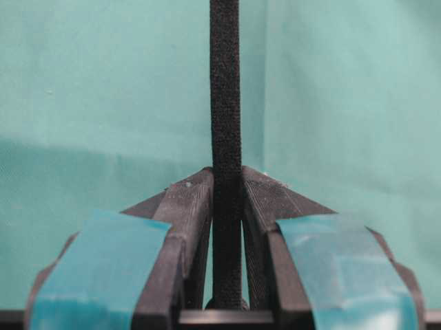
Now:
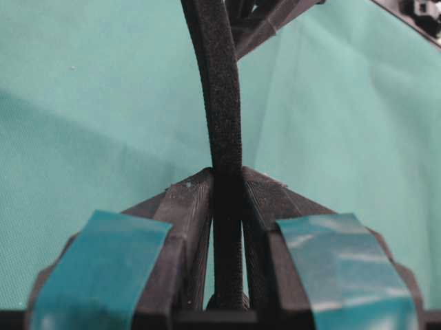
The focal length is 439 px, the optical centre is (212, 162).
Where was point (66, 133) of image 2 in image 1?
[35, 174]
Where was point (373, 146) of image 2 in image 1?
[381, 69]
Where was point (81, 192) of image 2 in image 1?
[64, 230]
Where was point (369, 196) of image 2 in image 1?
[386, 130]
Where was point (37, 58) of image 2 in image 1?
out of view
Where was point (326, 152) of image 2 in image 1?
[325, 97]
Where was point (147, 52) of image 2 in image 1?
[100, 57]
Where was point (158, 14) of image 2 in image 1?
[103, 10]
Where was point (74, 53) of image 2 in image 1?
[24, 88]
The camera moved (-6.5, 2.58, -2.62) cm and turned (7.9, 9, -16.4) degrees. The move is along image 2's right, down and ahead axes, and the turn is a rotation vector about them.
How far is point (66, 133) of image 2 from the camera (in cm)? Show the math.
Same point in image 1: (35, 174)
Lens distortion: small
With the camera's turn undone = (35, 174) rotated by (-7.9, -9, 16.4) degrees = (-56, 172)
Parallax in x = -56 − 66 = -122 px
Pixels from centre = -56 − 212 = -268 px
Depth = (focal length × move right − pixels from centre × move ahead) / parallax = (439 × (-6.5) − (-268) × (-2.62)) / (-122) = (-2853.5 − 702.16) / (-122) = -3555.66 / (-122) = 29.1 cm
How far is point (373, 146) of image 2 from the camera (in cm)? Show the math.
Same point in image 1: (381, 69)
Lens distortion: small
With the camera's turn undone = (381, 69) rotated by (-7.9, -9, 16.4) degrees = (315, 172)
Parallax in x = 315 − 373 = -58 px
Pixels from centre = 315 − 212 = 103 px
Depth = (focal length × move right − pixels from centre × move ahead) / parallax = (439 × (-6.5) − 103 × (-2.62)) / (-58) = (-2853.5 − (-269.86)) / (-58) = -2583.64 / (-58) = 44.5 cm
